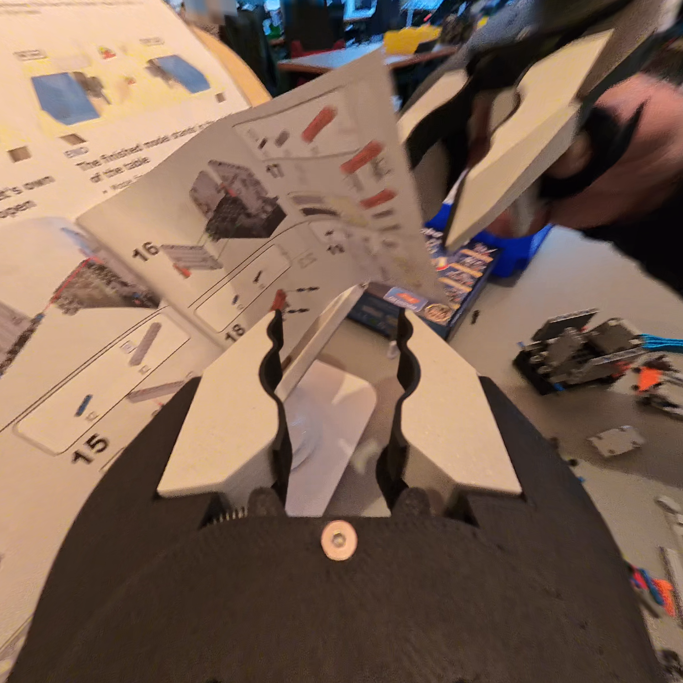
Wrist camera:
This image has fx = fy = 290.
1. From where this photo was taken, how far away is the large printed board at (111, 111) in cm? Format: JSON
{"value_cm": 16.1}
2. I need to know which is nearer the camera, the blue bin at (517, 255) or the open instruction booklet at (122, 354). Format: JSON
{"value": "open instruction booklet"}
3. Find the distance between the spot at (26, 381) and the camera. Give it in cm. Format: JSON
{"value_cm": 10.9}
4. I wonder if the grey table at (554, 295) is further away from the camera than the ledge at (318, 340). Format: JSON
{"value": true}
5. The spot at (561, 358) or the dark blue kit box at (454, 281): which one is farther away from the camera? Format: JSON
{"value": "dark blue kit box at (454, 281)"}
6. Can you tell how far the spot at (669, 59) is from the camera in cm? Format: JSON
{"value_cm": 106.6}
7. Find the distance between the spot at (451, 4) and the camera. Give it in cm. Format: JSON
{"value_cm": 224.9}
